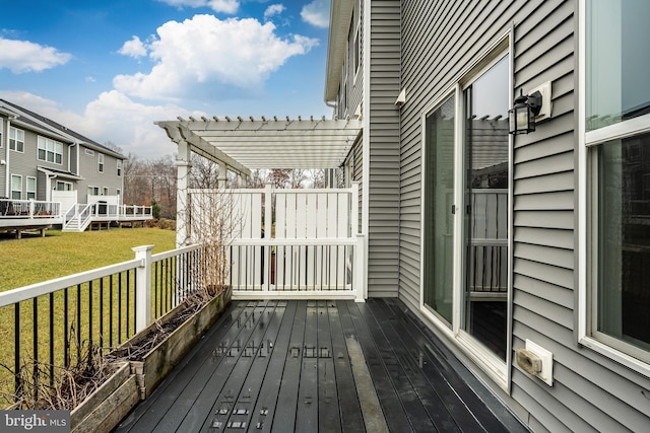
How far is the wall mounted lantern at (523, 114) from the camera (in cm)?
180.1
